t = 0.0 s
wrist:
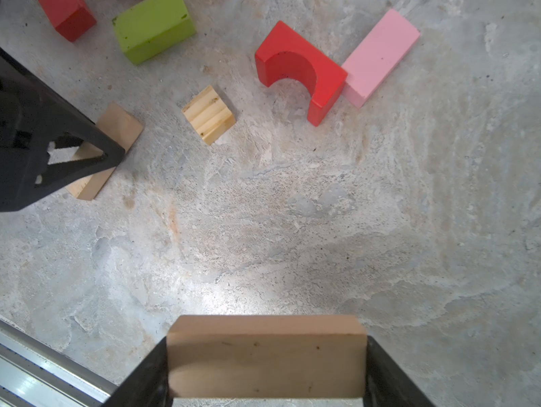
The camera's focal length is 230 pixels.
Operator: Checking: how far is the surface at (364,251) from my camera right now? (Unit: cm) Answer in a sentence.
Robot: The surface at (364,251) has a depth from the camera of 17.9 cm.
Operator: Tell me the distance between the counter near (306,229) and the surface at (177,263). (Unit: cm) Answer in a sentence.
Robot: Taking depth into account, the counter near (306,229) and the surface at (177,263) are 11.0 cm apart.
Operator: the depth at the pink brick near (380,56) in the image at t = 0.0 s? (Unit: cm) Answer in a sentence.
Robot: The estimated depth of the pink brick near (380,56) in the image at t = 0.0 s from the camera is 17.5 cm.
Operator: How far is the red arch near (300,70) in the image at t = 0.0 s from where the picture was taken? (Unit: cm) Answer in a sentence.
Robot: Measured from the camera, the red arch near (300,70) in the image at t = 0.0 s is 17.8 cm away.
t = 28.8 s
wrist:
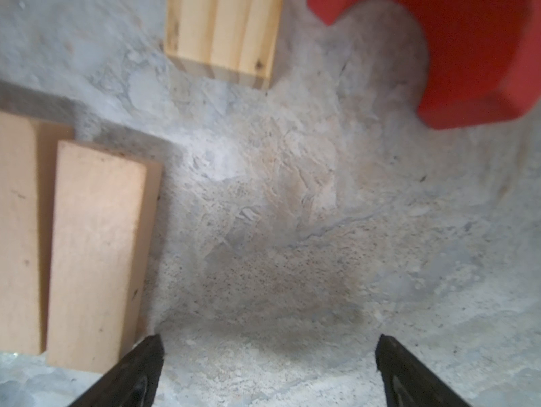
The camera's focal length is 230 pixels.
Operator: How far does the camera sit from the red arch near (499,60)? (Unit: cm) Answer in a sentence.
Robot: The range from the camera to the red arch near (499,60) is 5.9 cm.
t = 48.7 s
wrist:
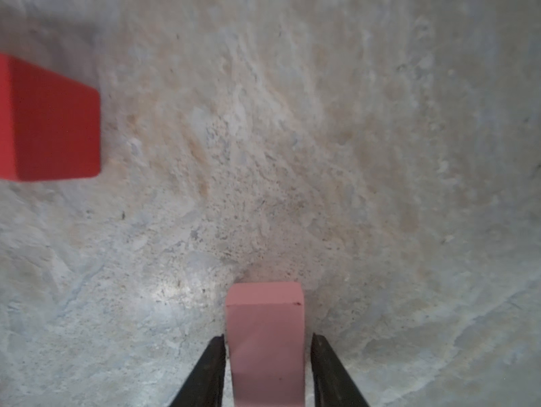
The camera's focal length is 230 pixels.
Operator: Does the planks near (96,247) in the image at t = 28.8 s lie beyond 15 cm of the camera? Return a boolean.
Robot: false
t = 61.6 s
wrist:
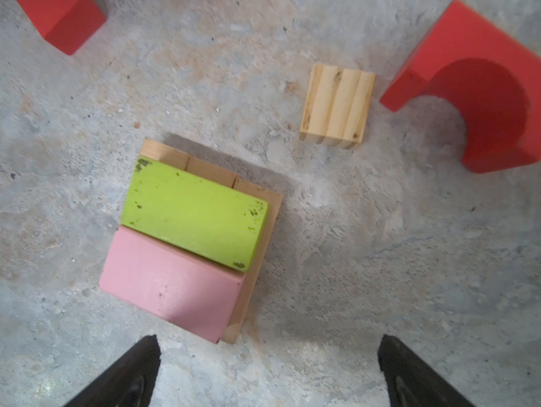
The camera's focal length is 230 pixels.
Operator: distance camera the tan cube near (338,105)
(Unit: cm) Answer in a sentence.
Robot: In camera coordinates, the tan cube near (338,105) has a depth of 10.9 cm.
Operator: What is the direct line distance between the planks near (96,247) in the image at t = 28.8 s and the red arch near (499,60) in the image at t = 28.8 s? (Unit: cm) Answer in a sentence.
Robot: From the planks near (96,247) in the image at t = 28.8 s to the red arch near (499,60) in the image at t = 28.8 s it is 12.1 cm.
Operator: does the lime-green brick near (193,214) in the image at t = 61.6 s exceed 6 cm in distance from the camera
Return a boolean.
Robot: true
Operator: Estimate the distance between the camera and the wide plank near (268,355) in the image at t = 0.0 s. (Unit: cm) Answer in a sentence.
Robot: The scene depth at the wide plank near (268,355) in the image at t = 0.0 s is 8.1 cm.
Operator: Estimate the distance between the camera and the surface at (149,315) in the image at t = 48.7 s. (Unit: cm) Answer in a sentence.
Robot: The surface at (149,315) in the image at t = 48.7 s lies at roughly 9.9 cm from the camera.
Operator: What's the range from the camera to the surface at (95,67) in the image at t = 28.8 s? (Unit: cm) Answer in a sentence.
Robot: The surface at (95,67) in the image at t = 28.8 s has a depth from the camera of 7.4 cm.
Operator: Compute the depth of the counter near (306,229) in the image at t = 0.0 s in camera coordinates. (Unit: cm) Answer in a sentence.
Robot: From the look of it, the counter near (306,229) in the image at t = 0.0 s is 18.3 cm from the camera.
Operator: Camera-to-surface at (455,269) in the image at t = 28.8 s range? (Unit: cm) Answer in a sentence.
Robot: The surface at (455,269) in the image at t = 28.8 s sits 10.0 cm from the camera.
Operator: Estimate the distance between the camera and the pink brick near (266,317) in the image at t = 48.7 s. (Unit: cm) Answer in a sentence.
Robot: Looking through the camera, the pink brick near (266,317) in the image at t = 48.7 s is about 8.0 cm away.
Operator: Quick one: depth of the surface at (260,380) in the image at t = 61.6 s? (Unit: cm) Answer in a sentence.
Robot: The camera is separated from the surface at (260,380) in the image at t = 61.6 s by 12.3 cm.
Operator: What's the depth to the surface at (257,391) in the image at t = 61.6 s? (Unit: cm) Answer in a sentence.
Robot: Along the camera's viewing axis, the surface at (257,391) in the image at t = 61.6 s is 12.3 cm out.
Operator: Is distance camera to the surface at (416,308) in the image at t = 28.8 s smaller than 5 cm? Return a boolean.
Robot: false
